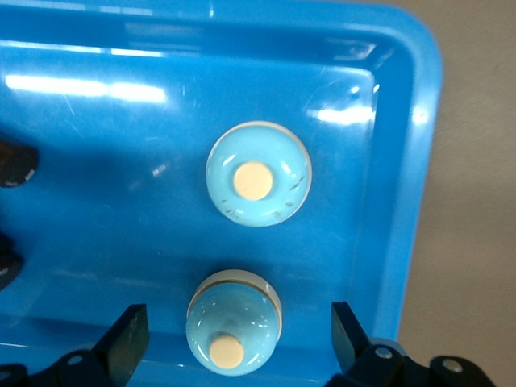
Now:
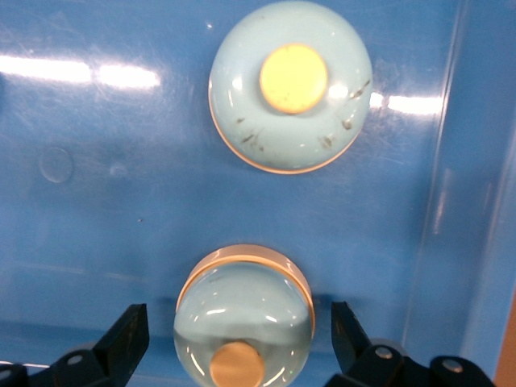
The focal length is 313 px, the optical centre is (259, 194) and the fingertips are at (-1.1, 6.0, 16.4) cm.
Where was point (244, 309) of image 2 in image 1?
[231, 314]
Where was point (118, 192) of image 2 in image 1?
[144, 233]
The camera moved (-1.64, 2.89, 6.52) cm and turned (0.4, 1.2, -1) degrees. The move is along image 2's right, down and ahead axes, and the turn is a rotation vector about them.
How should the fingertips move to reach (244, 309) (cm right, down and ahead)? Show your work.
Same point in image 1: (231, 314)
Lens distortion: small
Corrected for the turn = (231, 314) rotated by (-0.4, -1.2, 1) degrees = (222, 316)
Disparity in x = 222 - 244 = -22 px
Pixels from centre = 222 - 259 = -37 px
Depth = (focal length × move right - pixels from centre × move ahead) / disparity = (313 × (-1.64) - (-37) × 6.52) / (-22) = (-513.32 - (-241.24)) / (-22) = -272.08 / (-22) = 12.4 cm
Right of the camera = (x - centre x) × depth / focal length = (244 - 259) × 12.4 / 313 = -0.6 cm
Down from the camera = (y - centre y) × depth / focal length = (309 - 194) × 12.4 / 313 = 4.6 cm
Offset = (right, down, depth) - fingertips = (-0.6, 4.6, 12.4) - (-1.1, 6.0, 16.4) = (0.5, -1.4, -4.0) cm
Would the fingertips close on that exact spot? no
